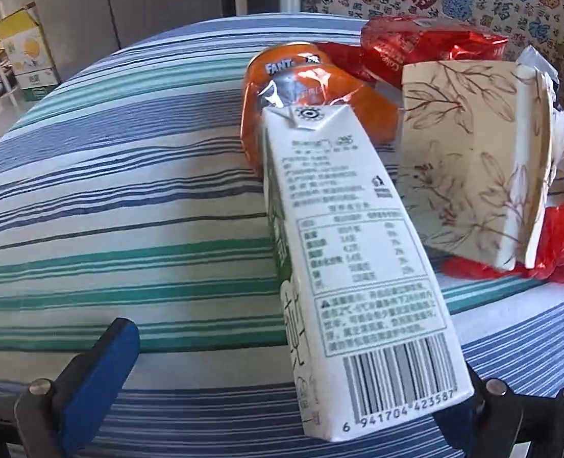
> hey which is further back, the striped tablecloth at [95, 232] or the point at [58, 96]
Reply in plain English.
The point at [58, 96] is further.
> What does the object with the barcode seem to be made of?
Coated paperboard
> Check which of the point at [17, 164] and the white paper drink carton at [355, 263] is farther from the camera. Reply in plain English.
That's the point at [17, 164].
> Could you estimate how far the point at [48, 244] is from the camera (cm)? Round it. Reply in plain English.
13 centimeters or so.
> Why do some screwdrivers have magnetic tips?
A magnetic tip holds a steel screw in place so it is less likely to fall off.
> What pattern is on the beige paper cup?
It has a pattern of brown leafy branches.
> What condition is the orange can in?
The orange can is crushed and dented.
